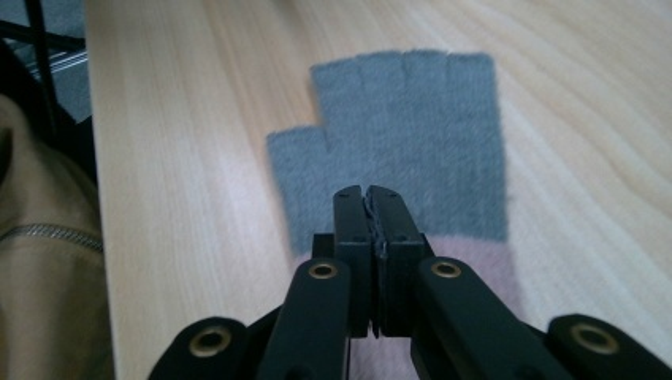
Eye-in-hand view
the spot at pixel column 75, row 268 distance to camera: 188 mm
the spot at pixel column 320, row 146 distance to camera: 166 mm
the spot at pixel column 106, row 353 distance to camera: 194 mm
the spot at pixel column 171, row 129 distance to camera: 189 mm
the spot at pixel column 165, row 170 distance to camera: 179 mm
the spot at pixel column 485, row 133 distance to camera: 160 mm
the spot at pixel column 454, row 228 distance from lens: 145 mm
